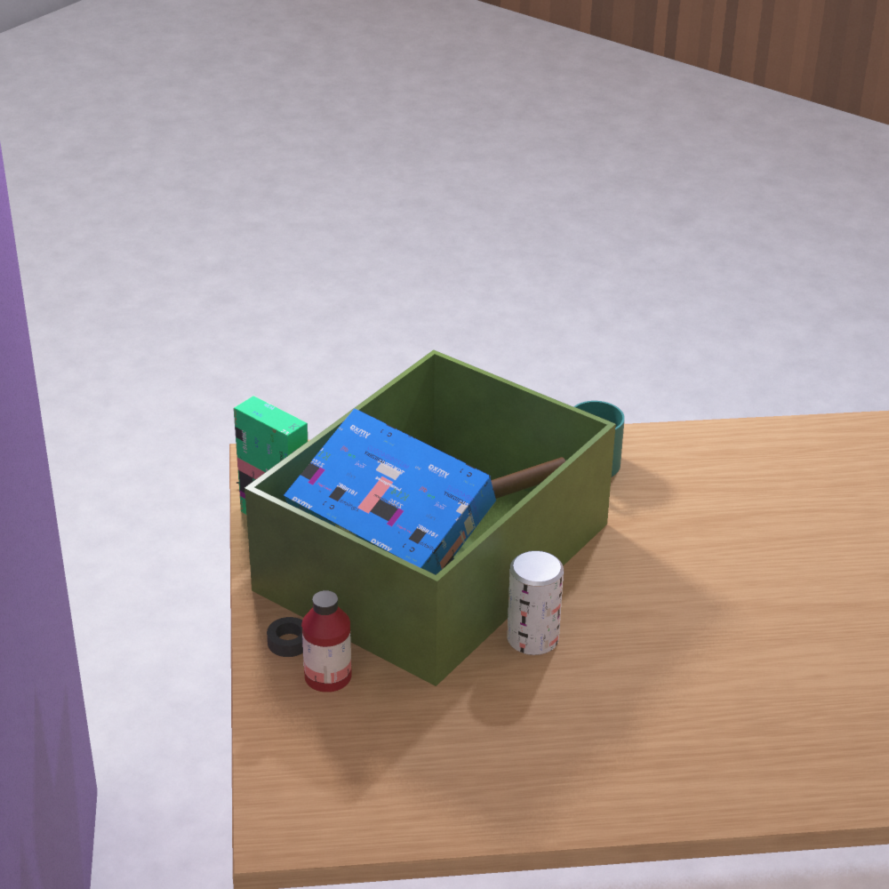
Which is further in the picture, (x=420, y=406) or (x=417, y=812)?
(x=420, y=406)

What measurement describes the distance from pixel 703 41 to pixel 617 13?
0.31 m

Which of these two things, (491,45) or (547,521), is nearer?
(547,521)

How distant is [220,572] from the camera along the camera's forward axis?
3.46 m

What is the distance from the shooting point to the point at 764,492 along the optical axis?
2507mm

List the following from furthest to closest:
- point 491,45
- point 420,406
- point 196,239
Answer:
1. point 491,45
2. point 196,239
3. point 420,406

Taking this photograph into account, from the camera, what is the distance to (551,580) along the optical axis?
7.087 ft

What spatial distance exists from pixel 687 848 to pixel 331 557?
21.83 inches

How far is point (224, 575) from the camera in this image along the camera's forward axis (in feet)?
11.32

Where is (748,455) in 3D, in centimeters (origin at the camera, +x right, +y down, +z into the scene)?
(44.4, 1.6, 257.7)

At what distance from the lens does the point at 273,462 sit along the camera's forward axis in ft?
7.71

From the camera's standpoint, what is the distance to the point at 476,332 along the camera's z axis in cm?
417.5

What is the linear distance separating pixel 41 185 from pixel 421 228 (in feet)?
3.43

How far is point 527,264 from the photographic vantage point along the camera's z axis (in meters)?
4.44

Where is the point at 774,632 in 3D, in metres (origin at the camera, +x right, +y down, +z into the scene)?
(0.424, 0.241, 2.268)

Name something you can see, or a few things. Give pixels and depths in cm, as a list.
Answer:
- bottle (326,644): 212.4 cm
- can (534,603): 217.2 cm

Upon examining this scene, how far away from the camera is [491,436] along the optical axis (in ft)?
8.16

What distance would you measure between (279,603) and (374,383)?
5.696 ft
